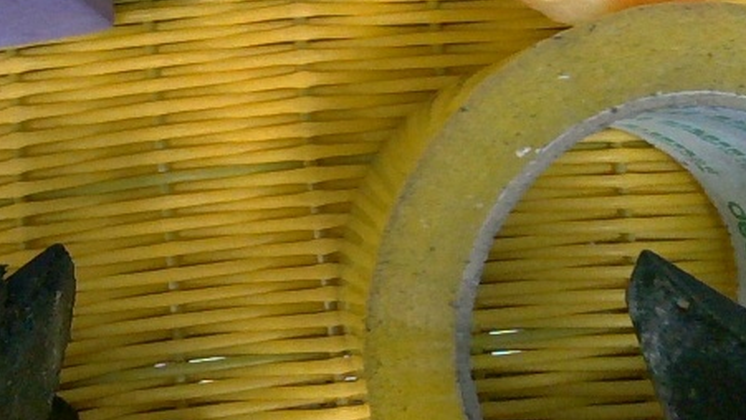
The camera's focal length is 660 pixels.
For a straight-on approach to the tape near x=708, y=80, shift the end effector six centimetres to the right and two centimetres up.
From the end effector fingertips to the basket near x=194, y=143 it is seven centimetres.
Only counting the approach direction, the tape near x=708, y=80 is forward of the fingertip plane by two centimetres.
